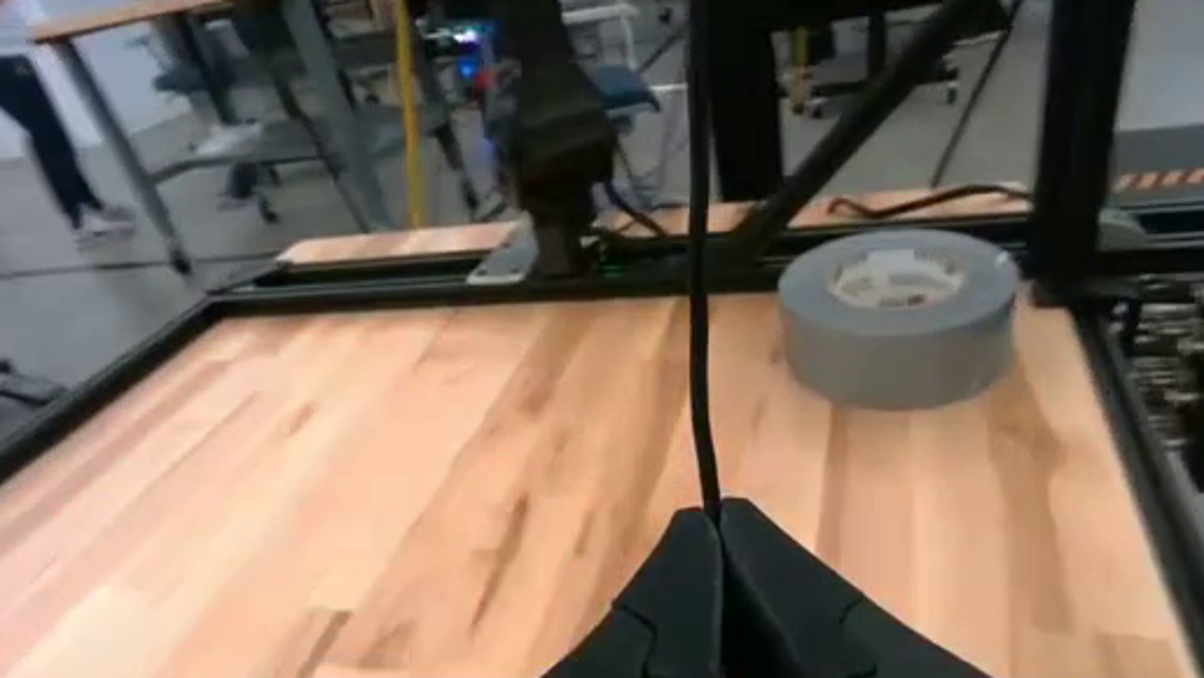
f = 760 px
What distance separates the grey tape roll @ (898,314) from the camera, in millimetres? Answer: 432 mm
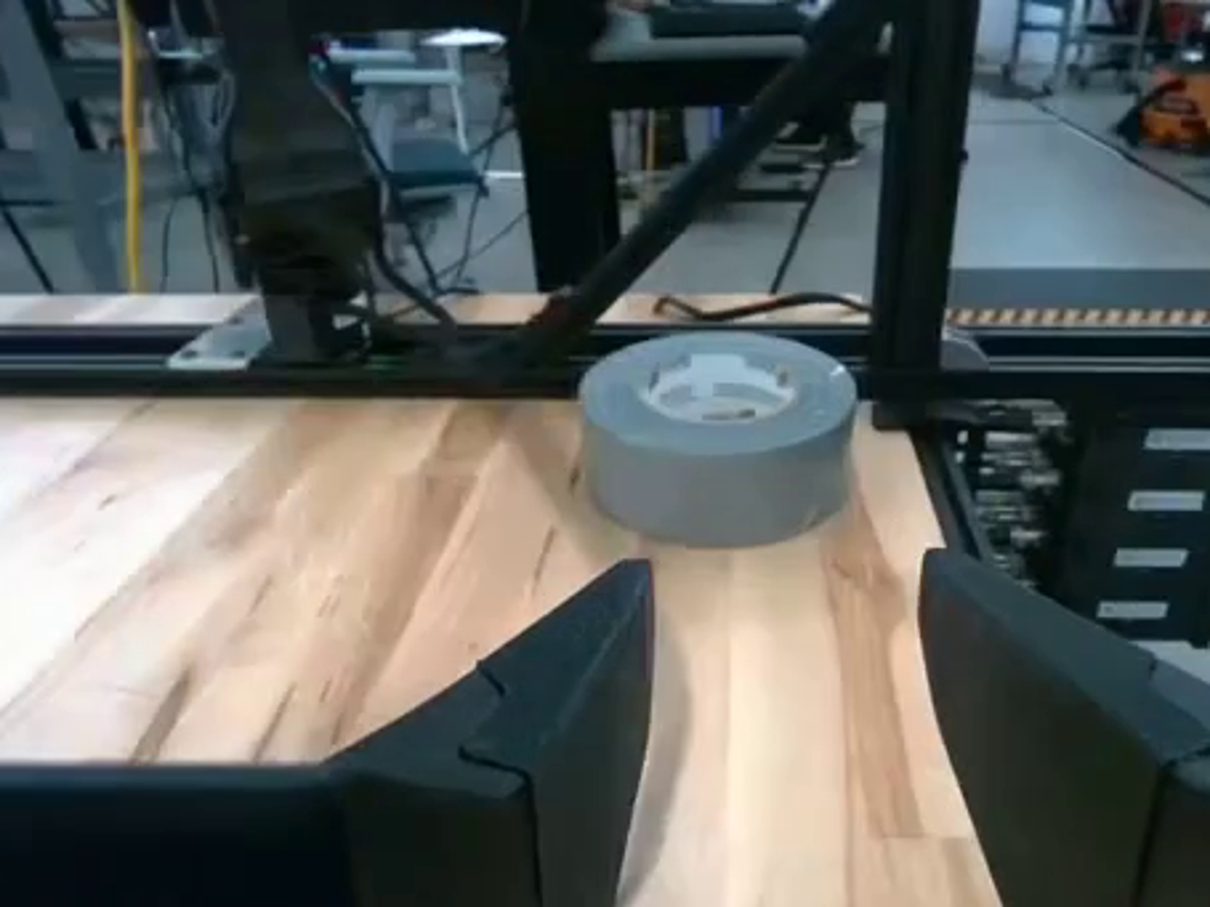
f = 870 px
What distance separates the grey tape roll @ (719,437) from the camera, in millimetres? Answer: 395 mm
